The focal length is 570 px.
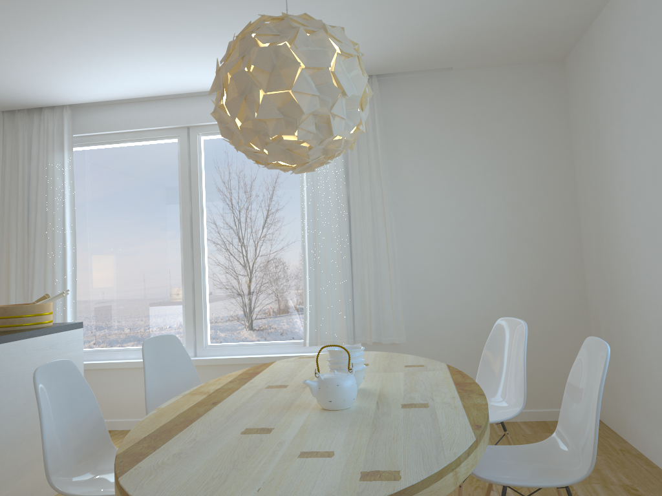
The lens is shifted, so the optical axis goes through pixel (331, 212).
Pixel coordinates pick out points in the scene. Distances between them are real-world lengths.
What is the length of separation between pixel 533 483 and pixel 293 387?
37.3 inches

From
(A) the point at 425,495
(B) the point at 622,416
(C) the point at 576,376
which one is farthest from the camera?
(B) the point at 622,416

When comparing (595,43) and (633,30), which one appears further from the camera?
(595,43)

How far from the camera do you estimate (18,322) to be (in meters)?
3.30

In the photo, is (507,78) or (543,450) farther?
(507,78)

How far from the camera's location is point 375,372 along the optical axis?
2.54 m

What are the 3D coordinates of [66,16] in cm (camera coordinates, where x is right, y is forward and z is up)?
(-150, 324, 111)

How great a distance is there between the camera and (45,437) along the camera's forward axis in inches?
79.4

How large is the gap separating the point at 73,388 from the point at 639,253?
9.78ft

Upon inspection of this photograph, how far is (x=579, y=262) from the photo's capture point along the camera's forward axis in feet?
14.0

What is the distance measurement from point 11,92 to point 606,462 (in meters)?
4.85

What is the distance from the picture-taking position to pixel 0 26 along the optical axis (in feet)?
10.9

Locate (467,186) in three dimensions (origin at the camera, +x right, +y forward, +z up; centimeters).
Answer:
(106, 444, 19)

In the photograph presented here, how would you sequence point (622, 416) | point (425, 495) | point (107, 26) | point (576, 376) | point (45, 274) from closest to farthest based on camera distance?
point (425, 495) < point (576, 376) < point (107, 26) < point (622, 416) < point (45, 274)

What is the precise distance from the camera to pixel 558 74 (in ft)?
14.5

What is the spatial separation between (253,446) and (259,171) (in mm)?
3369

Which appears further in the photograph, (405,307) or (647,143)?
(405,307)

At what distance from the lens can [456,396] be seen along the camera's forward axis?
201 centimetres

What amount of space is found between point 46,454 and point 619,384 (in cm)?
335

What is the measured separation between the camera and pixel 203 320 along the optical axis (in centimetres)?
469

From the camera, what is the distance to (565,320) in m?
4.25

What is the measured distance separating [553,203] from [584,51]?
112 centimetres

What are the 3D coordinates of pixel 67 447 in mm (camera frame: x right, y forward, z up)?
(-993, 2158, -891)
